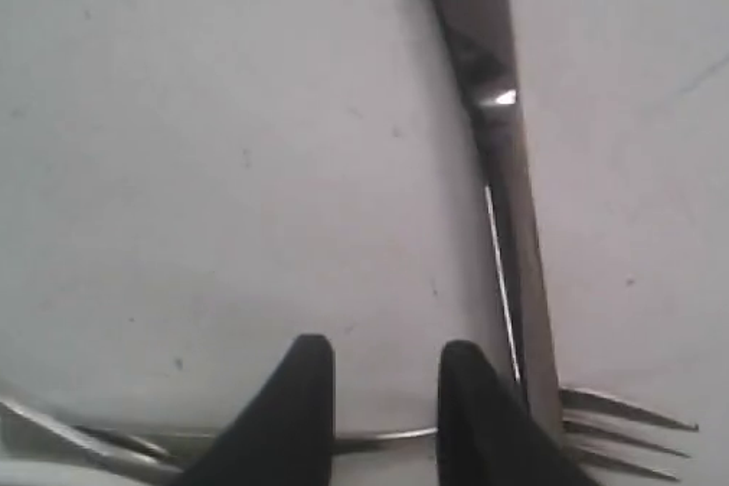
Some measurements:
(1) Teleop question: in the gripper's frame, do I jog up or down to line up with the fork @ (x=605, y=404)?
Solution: Down.
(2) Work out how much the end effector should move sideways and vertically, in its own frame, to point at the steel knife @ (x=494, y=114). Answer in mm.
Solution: Right 21 millimetres, up 46 millimetres.
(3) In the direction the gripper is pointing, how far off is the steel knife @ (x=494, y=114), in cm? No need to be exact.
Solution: 4 centimetres.
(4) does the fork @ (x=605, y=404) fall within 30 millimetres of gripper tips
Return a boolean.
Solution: False
